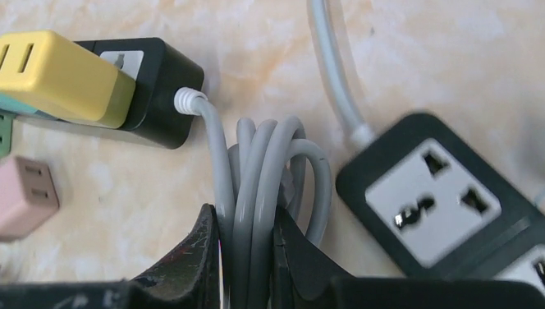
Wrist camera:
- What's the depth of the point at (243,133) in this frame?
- 5.5 in
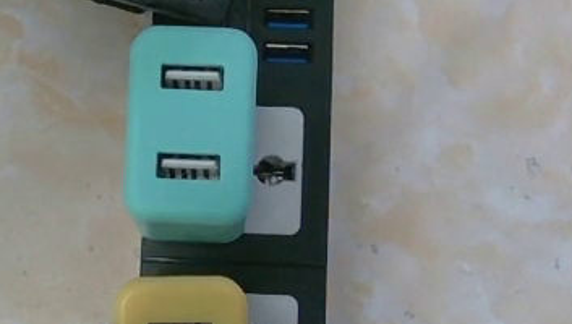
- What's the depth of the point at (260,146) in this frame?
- 7.3 in
